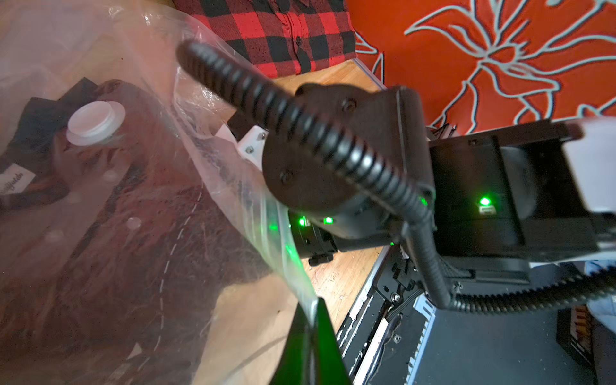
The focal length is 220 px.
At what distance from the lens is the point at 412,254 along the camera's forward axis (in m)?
0.081

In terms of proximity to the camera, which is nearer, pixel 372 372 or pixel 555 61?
pixel 372 372

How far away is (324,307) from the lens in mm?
85

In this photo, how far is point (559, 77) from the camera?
0.361 meters

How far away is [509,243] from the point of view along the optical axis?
0.081m

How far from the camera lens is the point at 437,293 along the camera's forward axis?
83 mm

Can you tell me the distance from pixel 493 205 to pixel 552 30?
0.454 m

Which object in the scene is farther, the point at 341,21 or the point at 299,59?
the point at 341,21

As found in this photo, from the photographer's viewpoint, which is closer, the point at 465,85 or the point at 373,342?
the point at 373,342

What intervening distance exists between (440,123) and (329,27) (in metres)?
0.335

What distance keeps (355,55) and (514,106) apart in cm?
32.7

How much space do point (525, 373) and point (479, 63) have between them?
21.00 inches

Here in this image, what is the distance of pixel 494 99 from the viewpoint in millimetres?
434

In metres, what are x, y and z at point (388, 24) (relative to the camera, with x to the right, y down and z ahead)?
(0.167, -0.330, 0.465)

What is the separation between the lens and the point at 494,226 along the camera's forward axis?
0.277 feet

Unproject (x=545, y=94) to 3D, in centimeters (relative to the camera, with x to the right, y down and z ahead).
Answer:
(42.1, -15.6, 38.5)

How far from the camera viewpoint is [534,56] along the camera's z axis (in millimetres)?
362
